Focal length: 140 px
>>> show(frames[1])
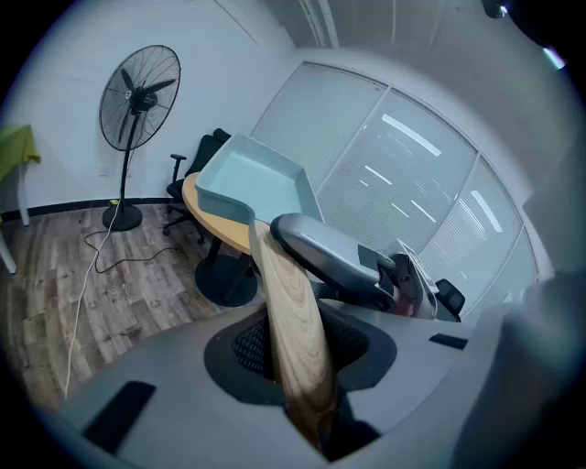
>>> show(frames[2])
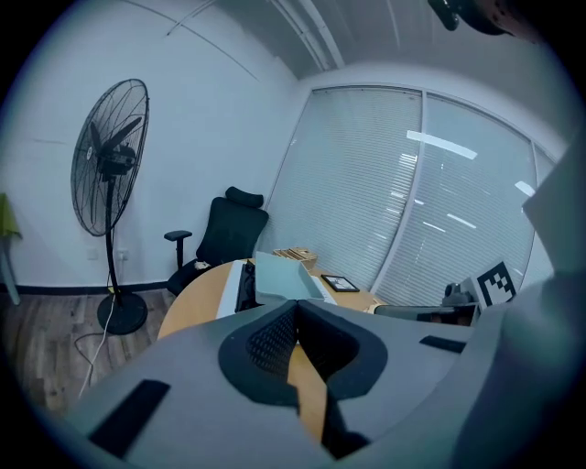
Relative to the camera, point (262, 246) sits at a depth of 48 inches.
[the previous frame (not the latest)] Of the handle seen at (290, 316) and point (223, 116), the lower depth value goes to the handle seen at (290, 316).
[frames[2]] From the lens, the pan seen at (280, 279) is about 15 inches away.
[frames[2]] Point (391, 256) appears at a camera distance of 28 inches.
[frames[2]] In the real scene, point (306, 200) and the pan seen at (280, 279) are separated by 30 inches, point to point.
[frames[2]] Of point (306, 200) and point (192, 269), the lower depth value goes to point (192, 269).
